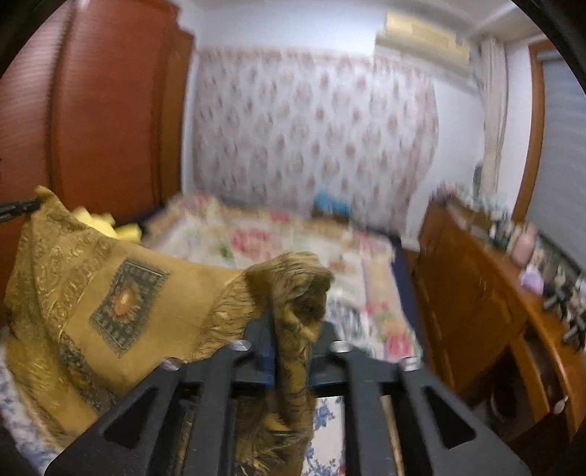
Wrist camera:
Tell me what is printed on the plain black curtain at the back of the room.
The curtain at the back isn't plain black; it is a pale one with a floral print.

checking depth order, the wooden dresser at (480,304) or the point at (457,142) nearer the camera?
Looks like the wooden dresser at (480,304).

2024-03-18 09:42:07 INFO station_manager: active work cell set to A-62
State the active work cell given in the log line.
The active work cell is A-62.

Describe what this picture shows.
A gripper holds up a brown patterned cloth in a bedroom with a floral-covered bed, a pale curtain at the back and wooden furniture on both sides.

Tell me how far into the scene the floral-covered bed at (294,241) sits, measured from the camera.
Approximately 121.3 centimetres.

